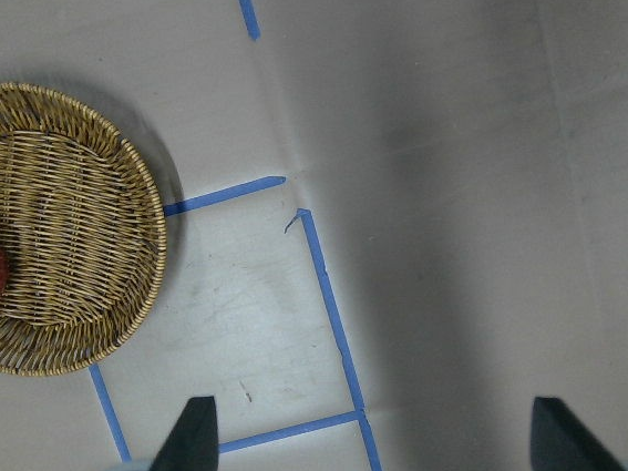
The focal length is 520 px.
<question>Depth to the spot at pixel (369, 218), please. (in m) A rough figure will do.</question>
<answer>0.46</answer>
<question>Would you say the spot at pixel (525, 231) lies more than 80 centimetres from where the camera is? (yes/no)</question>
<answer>No.</answer>
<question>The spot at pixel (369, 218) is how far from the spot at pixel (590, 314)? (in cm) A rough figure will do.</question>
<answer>23</answer>
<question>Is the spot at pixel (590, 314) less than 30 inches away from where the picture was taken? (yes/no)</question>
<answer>Yes.</answer>
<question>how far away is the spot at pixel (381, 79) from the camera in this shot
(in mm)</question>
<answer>435</answer>
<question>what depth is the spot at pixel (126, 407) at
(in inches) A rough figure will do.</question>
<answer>19</answer>
